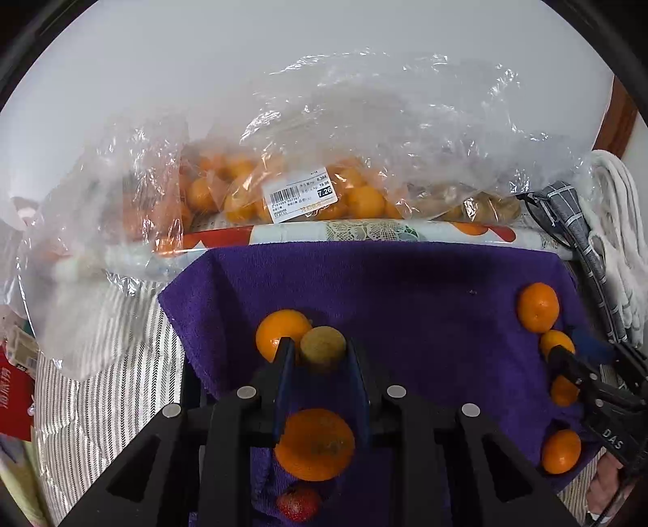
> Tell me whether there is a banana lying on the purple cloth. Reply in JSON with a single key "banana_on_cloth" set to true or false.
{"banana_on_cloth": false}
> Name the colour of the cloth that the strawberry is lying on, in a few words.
purple
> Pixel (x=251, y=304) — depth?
156 mm
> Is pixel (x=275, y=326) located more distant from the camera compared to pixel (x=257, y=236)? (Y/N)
N
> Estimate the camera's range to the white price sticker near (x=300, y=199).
196 mm
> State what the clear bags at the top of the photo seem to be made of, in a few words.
transparent plastic
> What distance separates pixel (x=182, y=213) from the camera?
163 mm
